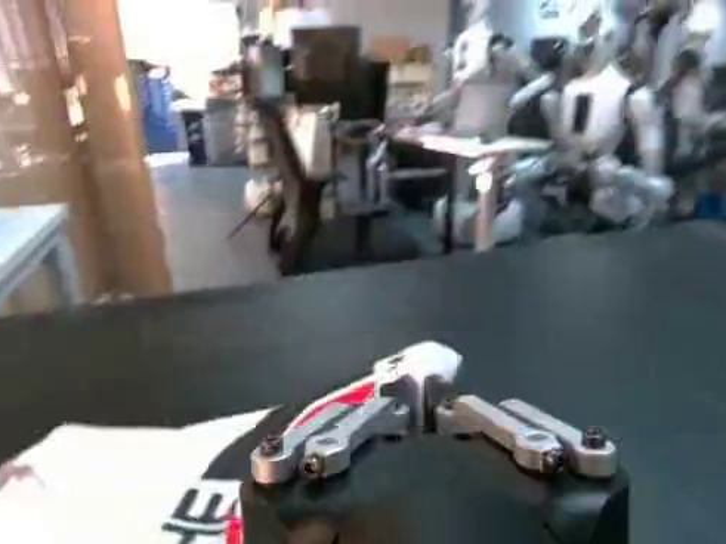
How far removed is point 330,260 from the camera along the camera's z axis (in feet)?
5.439

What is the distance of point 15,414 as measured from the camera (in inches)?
16.27

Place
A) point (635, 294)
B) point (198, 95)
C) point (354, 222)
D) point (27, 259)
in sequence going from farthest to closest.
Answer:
point (198, 95) → point (354, 222) → point (27, 259) → point (635, 294)

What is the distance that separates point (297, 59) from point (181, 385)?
6.953 ft

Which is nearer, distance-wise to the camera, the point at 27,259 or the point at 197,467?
the point at 197,467

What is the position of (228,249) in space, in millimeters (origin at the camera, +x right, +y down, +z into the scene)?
(-886, -152, 3304)

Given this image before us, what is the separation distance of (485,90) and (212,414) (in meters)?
1.964

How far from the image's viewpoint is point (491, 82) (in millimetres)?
1999

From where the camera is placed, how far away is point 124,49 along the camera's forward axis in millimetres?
1790

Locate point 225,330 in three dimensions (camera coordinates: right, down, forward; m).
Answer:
(-0.146, 0.063, 0.533)

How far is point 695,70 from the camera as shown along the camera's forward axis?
315.5 cm

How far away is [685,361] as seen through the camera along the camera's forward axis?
0.431 metres

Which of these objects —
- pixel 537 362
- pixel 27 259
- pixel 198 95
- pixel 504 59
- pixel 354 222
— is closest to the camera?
pixel 537 362

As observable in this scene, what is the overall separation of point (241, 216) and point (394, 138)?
81.99 inches

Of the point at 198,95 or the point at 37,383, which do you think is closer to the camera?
the point at 37,383

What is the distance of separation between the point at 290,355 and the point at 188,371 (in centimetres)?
9.3

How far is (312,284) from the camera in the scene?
24.71 inches

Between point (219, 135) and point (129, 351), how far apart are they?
5.612m

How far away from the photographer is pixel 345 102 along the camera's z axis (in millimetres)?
2462

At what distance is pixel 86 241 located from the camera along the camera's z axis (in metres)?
2.259

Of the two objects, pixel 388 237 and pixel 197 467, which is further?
pixel 388 237

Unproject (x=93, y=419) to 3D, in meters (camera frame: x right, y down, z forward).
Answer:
(-0.215, 0.118, 0.403)

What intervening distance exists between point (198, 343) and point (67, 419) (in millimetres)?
134
